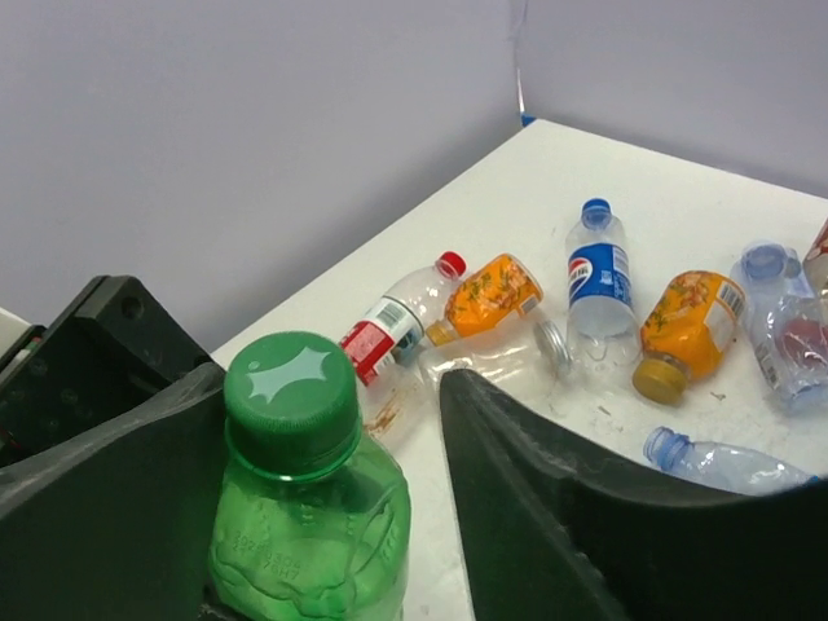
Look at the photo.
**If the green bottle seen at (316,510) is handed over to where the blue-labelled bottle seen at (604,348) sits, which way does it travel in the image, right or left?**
right

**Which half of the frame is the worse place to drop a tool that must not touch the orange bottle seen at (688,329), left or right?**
right

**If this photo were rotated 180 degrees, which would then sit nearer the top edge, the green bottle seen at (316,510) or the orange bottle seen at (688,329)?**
the green bottle

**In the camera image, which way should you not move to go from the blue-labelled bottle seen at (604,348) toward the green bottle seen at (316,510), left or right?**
right

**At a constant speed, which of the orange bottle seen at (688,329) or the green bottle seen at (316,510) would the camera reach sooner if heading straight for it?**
the green bottle

